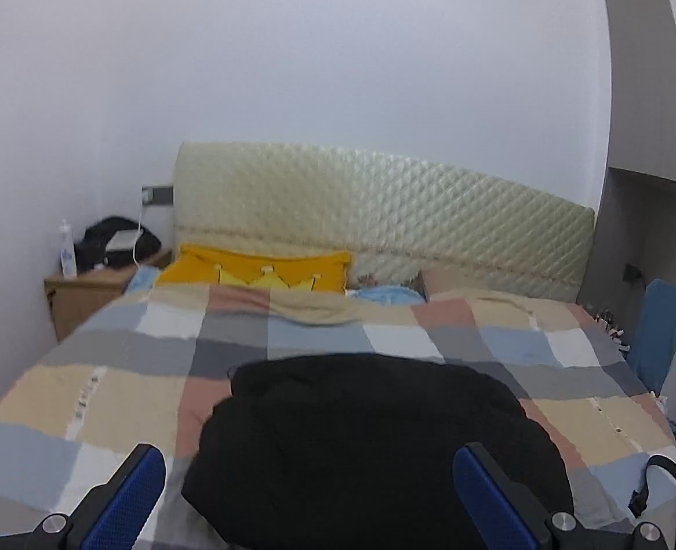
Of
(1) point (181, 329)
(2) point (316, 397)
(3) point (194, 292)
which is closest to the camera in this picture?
(2) point (316, 397)

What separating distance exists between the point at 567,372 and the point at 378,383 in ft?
2.519

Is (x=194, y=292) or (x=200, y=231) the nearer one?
(x=194, y=292)

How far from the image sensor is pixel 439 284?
1220 mm

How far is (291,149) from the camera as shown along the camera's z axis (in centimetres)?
124.0

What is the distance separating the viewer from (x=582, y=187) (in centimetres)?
132.0

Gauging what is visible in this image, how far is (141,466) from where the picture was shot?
3.18 inches

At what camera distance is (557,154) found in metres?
1.287

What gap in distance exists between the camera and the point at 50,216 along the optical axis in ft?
3.460

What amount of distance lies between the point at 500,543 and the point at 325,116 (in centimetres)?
138.8

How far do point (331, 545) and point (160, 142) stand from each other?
4.960 ft

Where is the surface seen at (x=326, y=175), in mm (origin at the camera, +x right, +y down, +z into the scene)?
(-36, -363, 1261)

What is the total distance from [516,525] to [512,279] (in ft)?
4.685

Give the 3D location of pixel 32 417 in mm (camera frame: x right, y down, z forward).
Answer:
(-571, 234, 440)

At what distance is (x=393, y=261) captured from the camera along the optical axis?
1332mm

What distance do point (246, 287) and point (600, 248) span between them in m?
1.511

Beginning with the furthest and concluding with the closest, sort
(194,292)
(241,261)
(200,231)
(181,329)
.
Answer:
(200,231)
(241,261)
(194,292)
(181,329)

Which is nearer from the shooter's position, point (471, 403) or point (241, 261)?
point (471, 403)

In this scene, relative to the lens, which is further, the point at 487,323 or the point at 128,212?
the point at 128,212

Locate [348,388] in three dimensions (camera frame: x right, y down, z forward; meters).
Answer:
(0.015, 0.149, 0.454)

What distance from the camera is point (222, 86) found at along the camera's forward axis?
1234 millimetres

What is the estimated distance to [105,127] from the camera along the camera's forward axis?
126.4cm

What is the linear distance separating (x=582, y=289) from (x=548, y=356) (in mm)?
660
